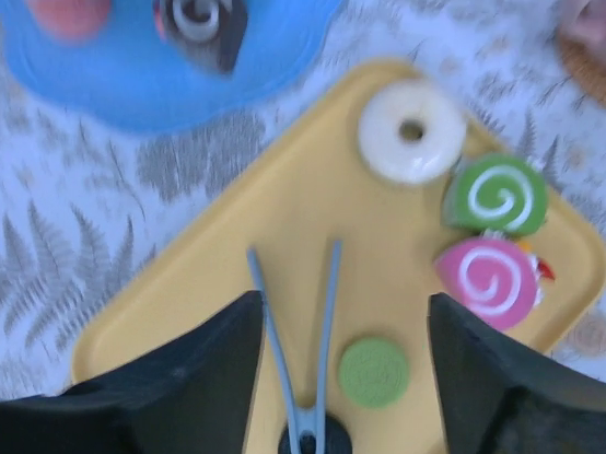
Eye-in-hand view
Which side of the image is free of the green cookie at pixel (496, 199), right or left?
Left
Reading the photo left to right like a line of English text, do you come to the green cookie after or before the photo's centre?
After
